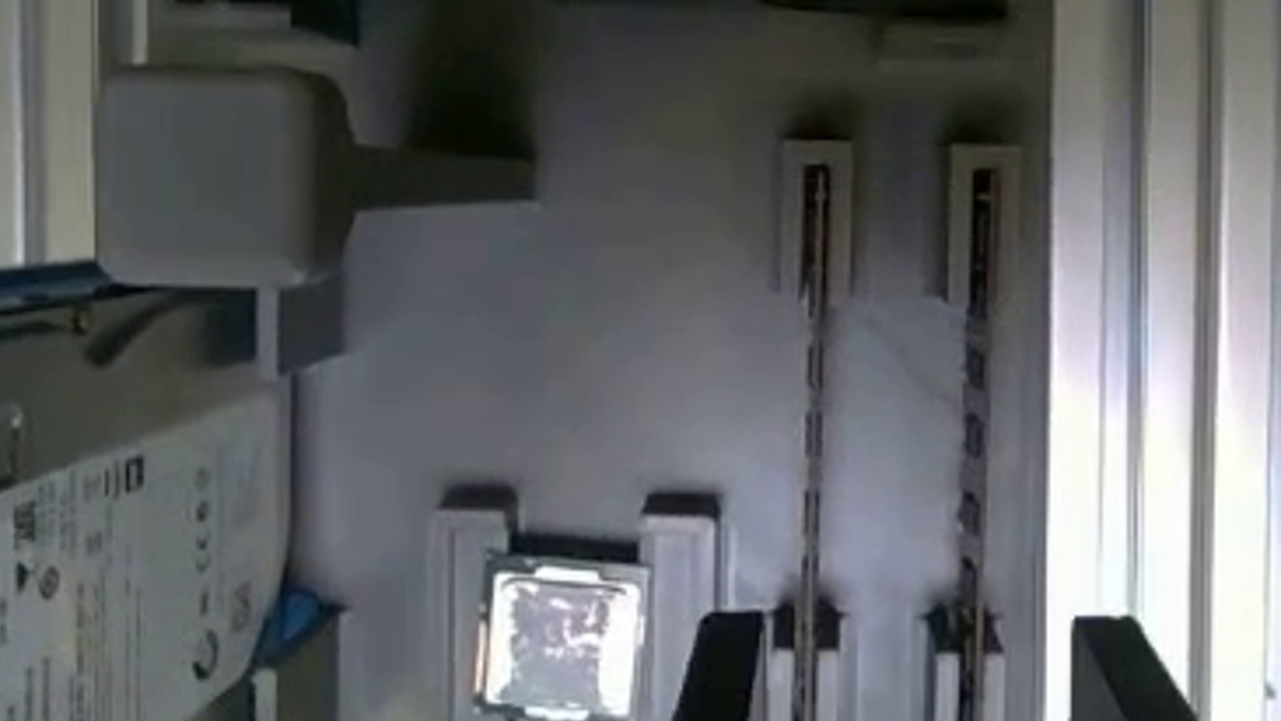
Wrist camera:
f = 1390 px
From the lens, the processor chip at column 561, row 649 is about 30.8 centimeters away.
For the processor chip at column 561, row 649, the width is 3.4 centimeters.
